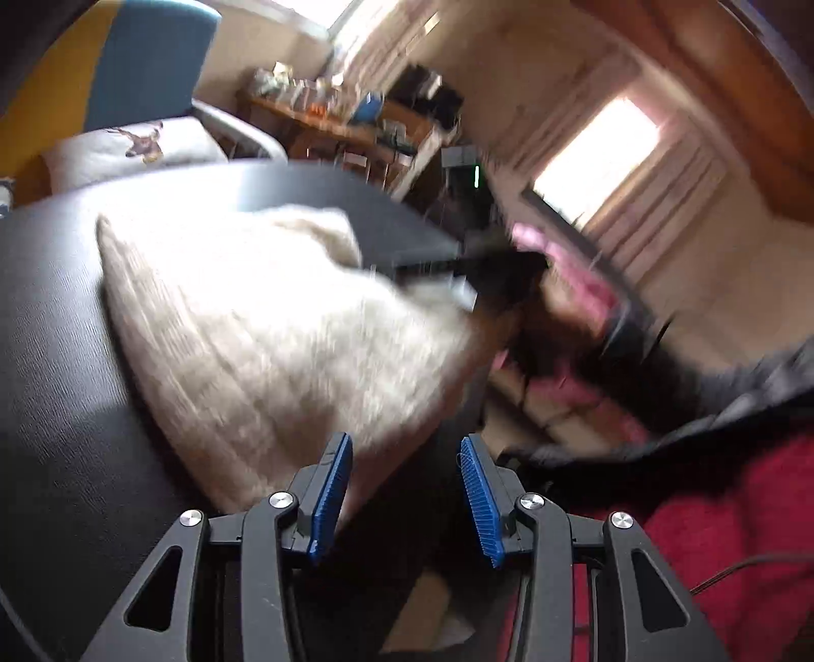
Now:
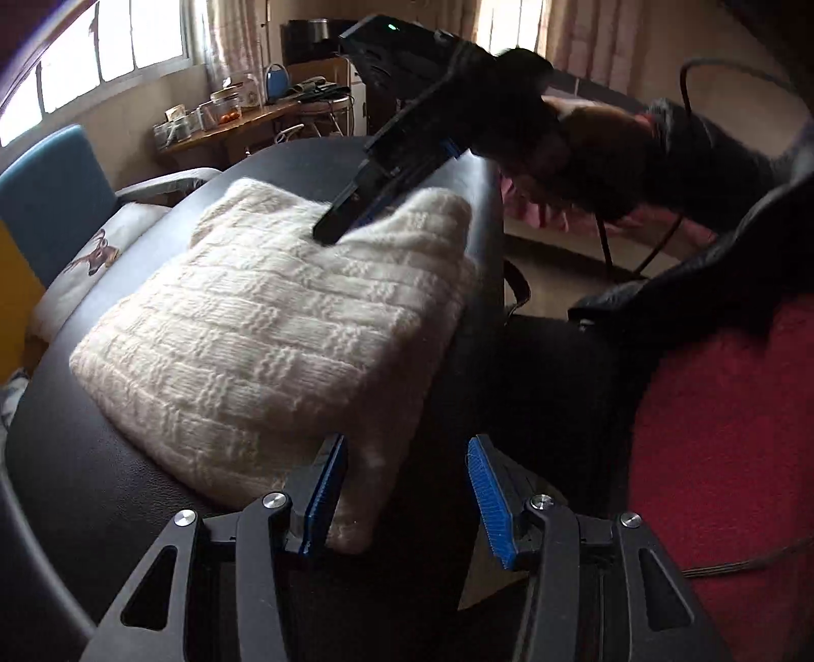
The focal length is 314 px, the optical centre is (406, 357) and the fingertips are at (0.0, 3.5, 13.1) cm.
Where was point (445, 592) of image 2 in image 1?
[388, 629]
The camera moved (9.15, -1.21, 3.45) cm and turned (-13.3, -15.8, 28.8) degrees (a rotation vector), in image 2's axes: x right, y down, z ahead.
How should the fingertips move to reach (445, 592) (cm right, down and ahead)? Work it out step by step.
Match in image 1: (388, 629)
Lens distortion: too large to triangulate
Depth ≈ 14.3 cm
Right of the camera ≈ 2.3 cm
Down from the camera ≈ 13.6 cm
From the fingertips = (right, down, depth) − fingertips = (2.3, 13.6, 14.3) − (0.0, 3.5, 13.1) = (2.3, 10.1, 1.2) cm
Is that point where the fingertips would close? no
